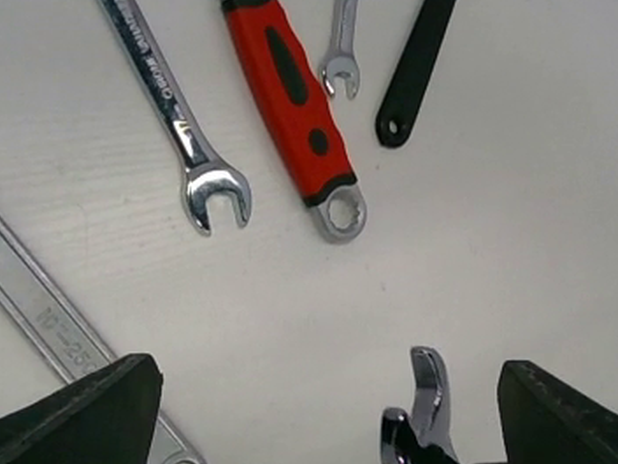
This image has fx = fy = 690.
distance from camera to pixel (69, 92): 30.0 centimeters
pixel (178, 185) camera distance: 32.5 centimeters
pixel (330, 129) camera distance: 35.9 centimeters
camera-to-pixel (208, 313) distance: 32.8 centimeters
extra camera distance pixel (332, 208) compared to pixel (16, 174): 8.7 centimeters
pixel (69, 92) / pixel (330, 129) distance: 12.7 centimeters
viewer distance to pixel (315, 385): 36.0 centimeters
